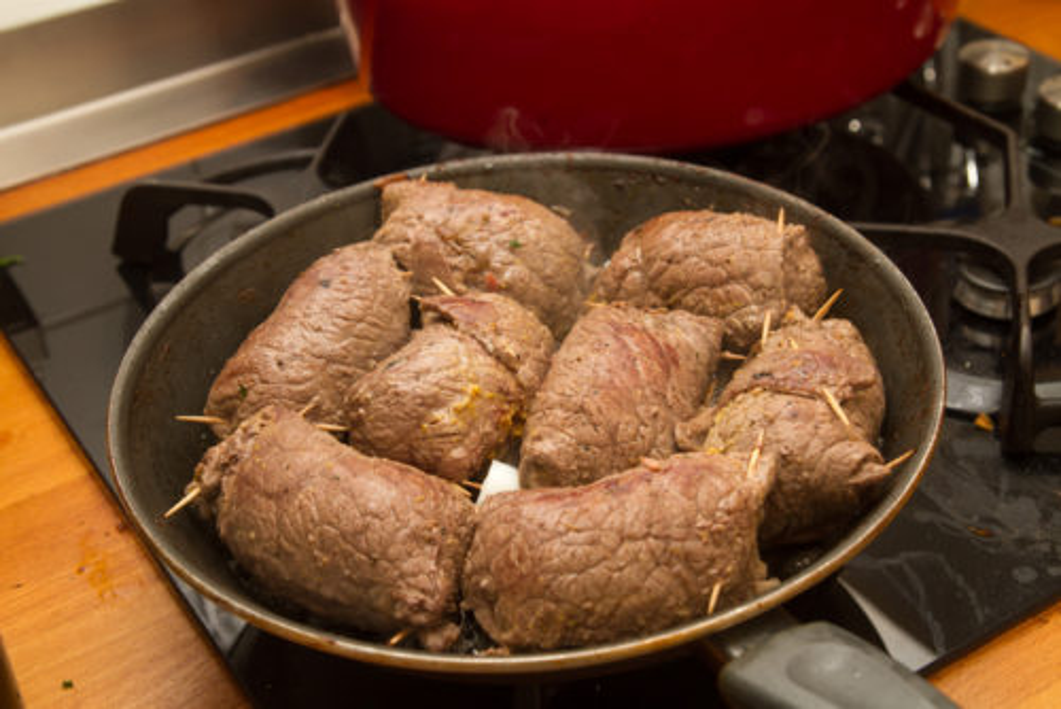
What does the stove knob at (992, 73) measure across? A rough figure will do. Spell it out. Four centimetres
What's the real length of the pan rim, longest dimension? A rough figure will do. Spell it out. Twenty-six centimetres
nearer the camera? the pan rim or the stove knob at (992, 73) The pan rim
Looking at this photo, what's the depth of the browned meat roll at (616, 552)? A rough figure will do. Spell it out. Fifty-one centimetres
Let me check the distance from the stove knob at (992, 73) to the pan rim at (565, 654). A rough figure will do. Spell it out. Forty-nine centimetres
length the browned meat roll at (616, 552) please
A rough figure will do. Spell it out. Ten centimetres
